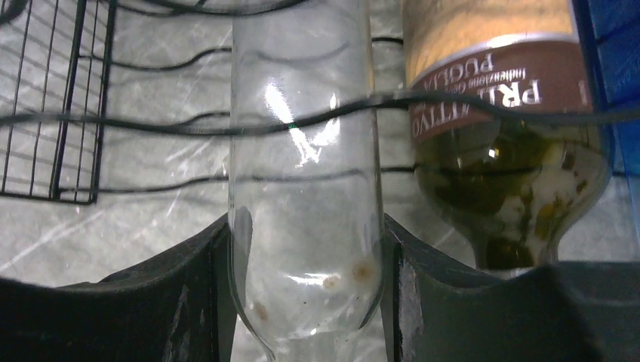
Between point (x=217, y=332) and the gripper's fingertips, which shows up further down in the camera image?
Point (x=217, y=332)
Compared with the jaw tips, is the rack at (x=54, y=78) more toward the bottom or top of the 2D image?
Top
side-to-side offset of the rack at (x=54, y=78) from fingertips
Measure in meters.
Left by 0.181m
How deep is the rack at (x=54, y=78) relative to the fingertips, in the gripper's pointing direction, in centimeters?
About 11.4cm
